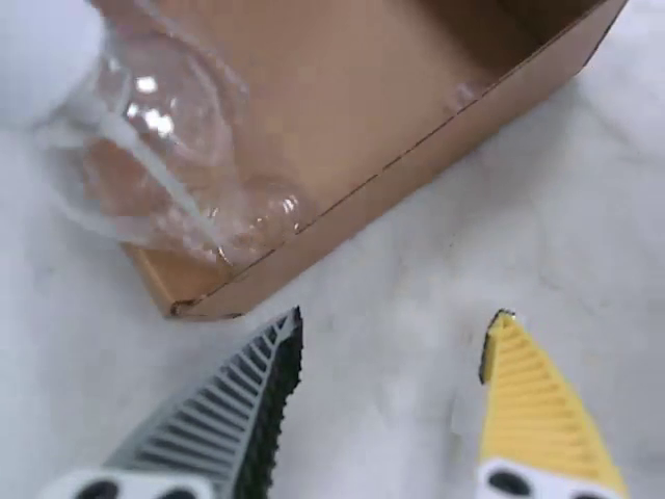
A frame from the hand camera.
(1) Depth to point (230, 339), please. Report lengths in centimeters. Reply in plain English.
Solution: Its depth is about 19.3 cm.
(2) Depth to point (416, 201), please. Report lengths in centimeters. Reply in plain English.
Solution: Its depth is about 17.9 cm.
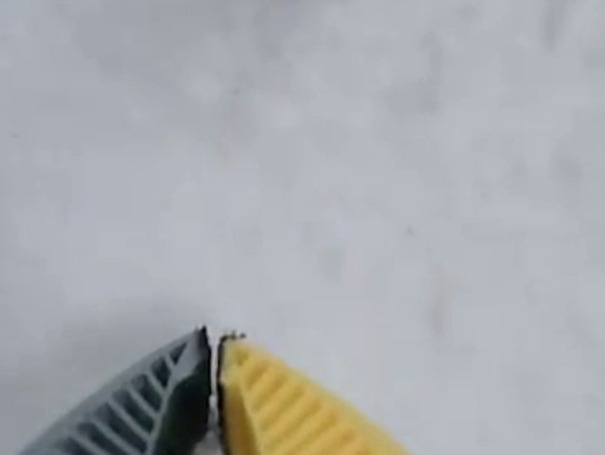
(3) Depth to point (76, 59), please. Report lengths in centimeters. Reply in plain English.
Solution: Its depth is about 16.1 cm.
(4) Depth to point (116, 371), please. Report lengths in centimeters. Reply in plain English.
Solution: Its depth is about 14.9 cm.
